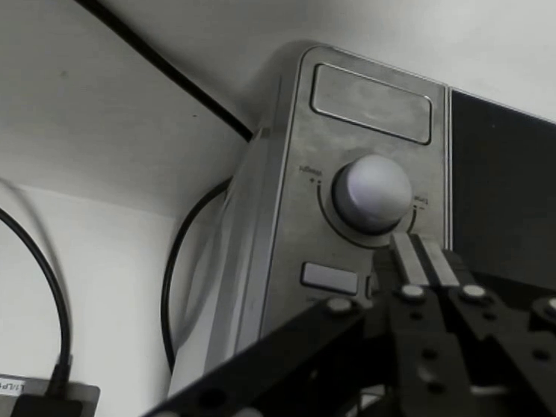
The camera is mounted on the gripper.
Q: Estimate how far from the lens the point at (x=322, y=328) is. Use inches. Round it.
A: 4
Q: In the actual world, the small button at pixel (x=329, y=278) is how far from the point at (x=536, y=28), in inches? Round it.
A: 6
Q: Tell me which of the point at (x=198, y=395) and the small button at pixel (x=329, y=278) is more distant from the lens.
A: small button at pixel (x=329, y=278)
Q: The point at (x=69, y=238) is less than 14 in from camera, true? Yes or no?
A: No
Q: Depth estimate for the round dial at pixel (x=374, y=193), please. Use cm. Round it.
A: 20
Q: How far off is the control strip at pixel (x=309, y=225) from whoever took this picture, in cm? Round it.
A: 20
